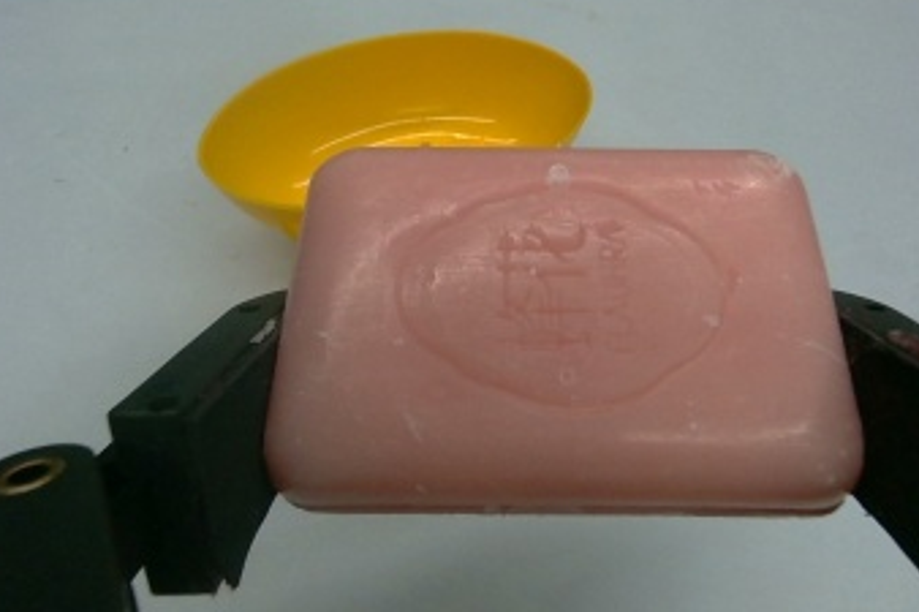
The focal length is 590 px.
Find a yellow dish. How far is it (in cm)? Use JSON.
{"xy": [395, 110], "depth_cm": 21.9}
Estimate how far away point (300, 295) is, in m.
0.079
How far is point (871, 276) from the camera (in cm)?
24.1
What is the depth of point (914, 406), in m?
0.070
